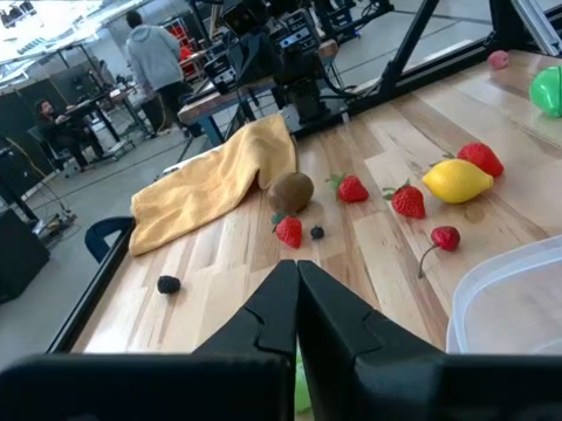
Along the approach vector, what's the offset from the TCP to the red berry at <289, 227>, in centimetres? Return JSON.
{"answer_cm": 30.2}

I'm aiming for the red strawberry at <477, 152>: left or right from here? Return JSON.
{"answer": "right"}

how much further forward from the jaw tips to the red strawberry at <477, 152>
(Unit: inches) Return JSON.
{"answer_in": 11.2}

